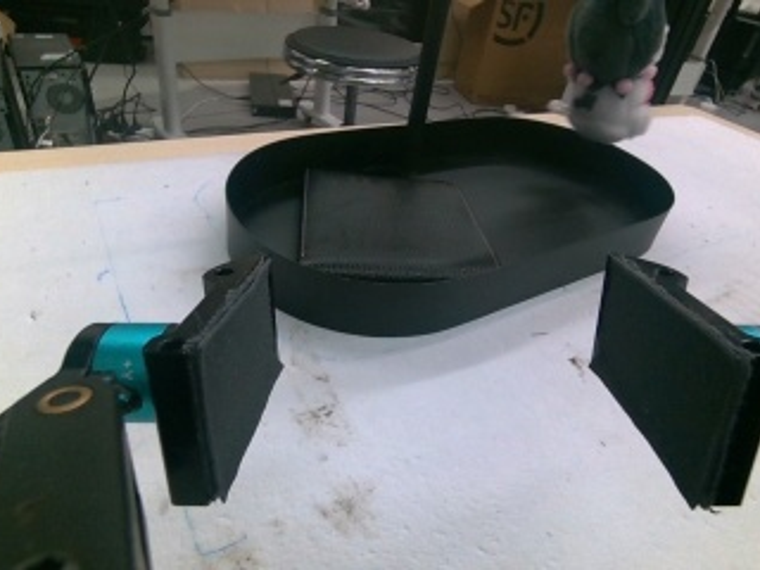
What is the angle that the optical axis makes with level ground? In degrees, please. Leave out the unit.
37

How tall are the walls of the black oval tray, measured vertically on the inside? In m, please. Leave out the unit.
0.030

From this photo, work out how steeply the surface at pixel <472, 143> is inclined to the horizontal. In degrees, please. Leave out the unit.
76

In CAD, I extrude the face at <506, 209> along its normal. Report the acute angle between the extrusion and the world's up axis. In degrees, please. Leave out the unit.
2

